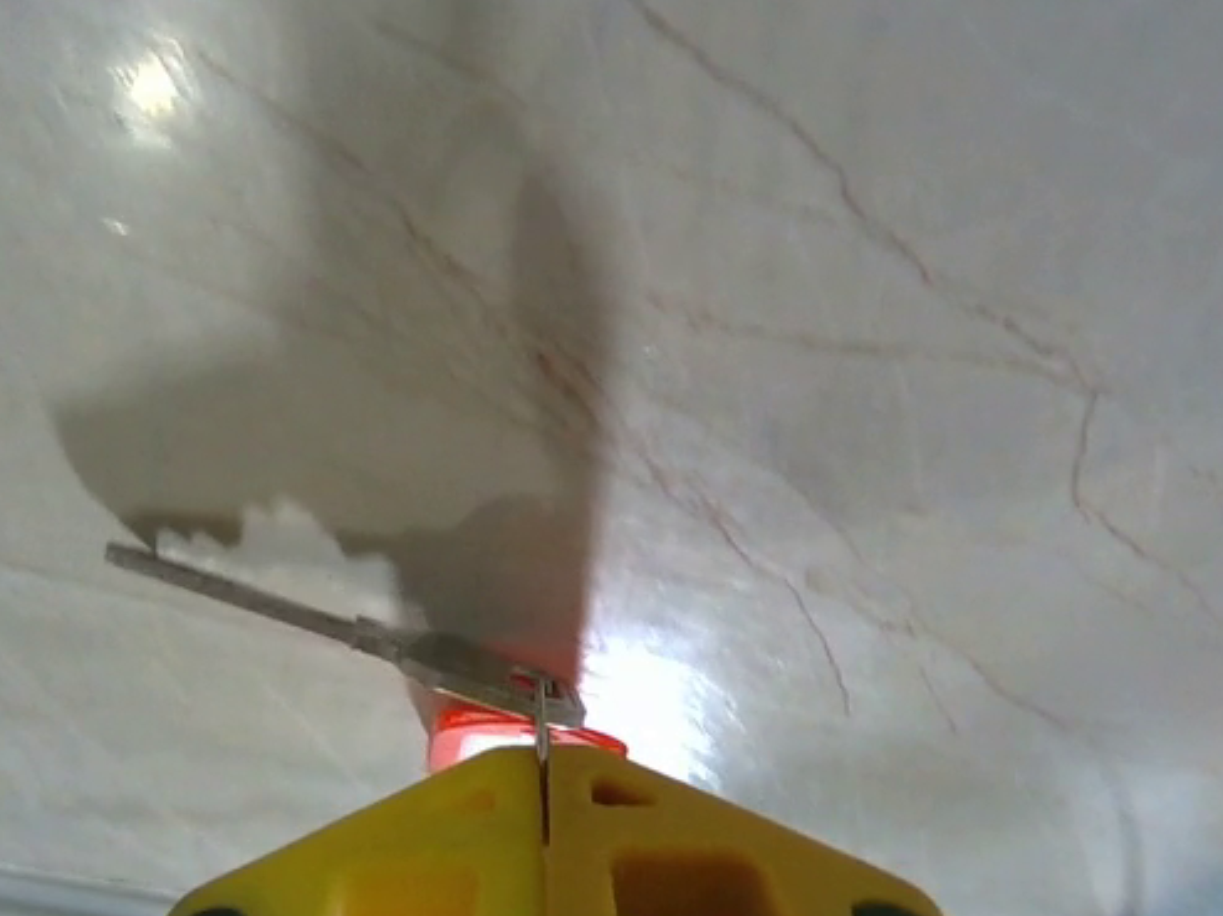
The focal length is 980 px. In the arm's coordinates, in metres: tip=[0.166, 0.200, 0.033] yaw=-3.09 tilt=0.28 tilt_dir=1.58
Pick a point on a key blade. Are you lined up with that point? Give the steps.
Key blade: pixel (360, 632)
Going straight down, the gripper lands at: (544, 592)
Offset right in the image ≈ -0.022 m
Offset up in the image ≈ -0.009 m
Image right, in the arm's axes = (cos(yaw), sin(yaw)) = (cos(-3.09), sin(-3.09)) = (-0.999, -0.052)
Image up, in the arm's axes = (-sin(yaw), cos(yaw)) = (0.052, -0.999)
Move = offset right × image right + offset up × image up = -0.022 × (-0.999, -0.052) + (-0.009) × (0.052, -0.999) = (0.022, 0.010) m
Goal = tip + move = (0.166, 0.200) + (0.022, 0.010) = (0.188, 0.210) m
Distance to move = √(0.022² + 0.010²) = 0.024 m
Lined up (within 0.02 m)? 0.024 ≥ 0.02, so no
